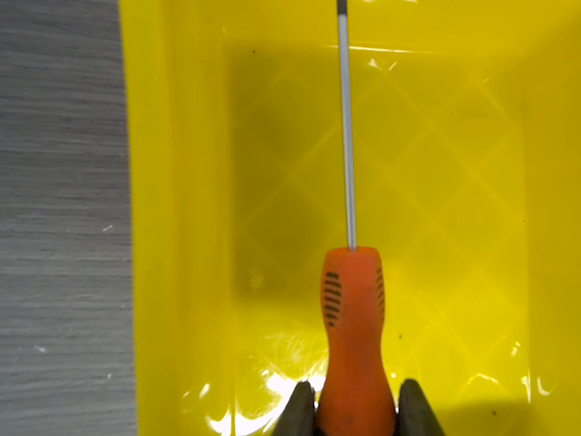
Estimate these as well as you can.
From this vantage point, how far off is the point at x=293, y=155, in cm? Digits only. 14.9
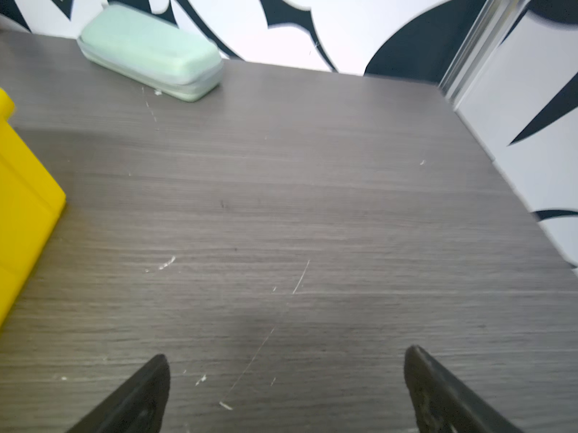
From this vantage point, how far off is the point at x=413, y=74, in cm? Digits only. 39.4
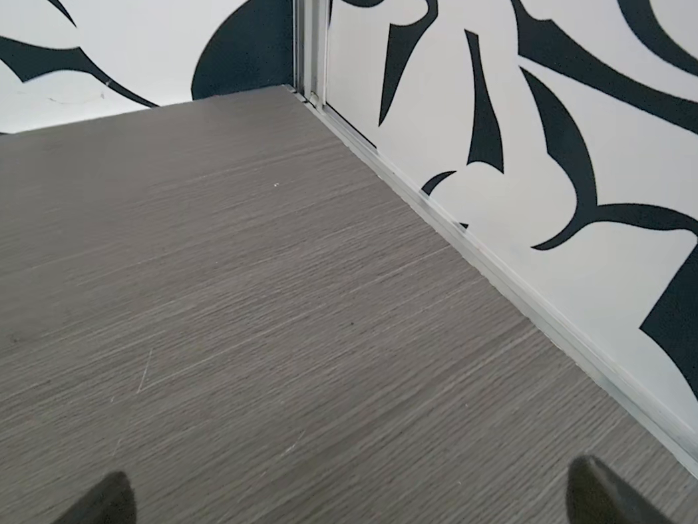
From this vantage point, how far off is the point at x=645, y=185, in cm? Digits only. 27.5
